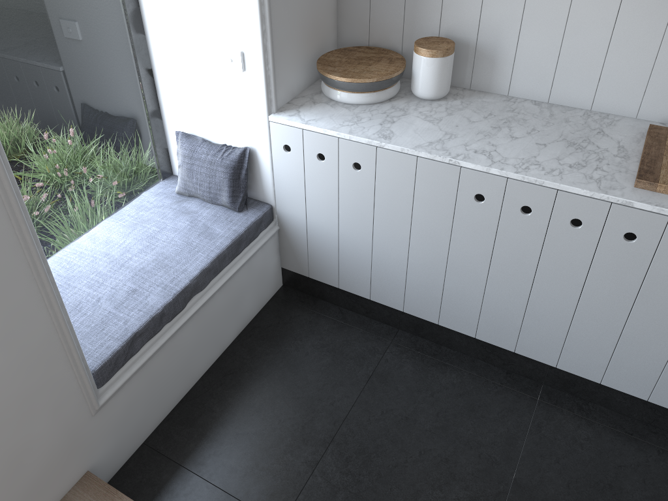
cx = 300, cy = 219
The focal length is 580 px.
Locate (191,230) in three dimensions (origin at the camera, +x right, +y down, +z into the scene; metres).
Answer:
(-0.44, 0.04, 2.34)

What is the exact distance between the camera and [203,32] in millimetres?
2188

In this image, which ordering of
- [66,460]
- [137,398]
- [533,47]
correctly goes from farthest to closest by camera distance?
1. [533,47]
2. [137,398]
3. [66,460]

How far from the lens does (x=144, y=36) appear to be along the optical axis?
7.72ft

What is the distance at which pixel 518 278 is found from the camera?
2032mm

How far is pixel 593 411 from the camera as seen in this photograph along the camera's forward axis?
213cm

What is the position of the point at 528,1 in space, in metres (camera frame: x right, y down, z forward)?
(0.82, -0.78, 2.07)

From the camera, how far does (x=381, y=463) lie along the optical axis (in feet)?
6.58

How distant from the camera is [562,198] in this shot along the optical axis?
1788mm

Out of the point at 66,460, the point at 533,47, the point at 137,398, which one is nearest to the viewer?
the point at 66,460

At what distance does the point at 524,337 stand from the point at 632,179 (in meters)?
0.71

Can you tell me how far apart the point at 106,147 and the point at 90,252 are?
435mm

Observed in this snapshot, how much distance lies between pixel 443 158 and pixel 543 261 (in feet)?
1.59

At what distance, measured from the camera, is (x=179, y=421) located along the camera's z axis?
85.7 inches

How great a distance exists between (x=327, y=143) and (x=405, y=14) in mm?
658

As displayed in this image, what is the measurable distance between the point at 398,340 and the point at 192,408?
2.92 ft

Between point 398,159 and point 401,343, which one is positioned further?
point 401,343

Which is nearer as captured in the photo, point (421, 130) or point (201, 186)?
point (421, 130)

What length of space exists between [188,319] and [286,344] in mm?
507

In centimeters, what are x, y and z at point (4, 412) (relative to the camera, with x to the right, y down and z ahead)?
(-78, 51, 151)

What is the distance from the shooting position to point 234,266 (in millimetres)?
2332

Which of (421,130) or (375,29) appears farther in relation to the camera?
(375,29)

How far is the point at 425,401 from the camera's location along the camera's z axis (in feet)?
7.21
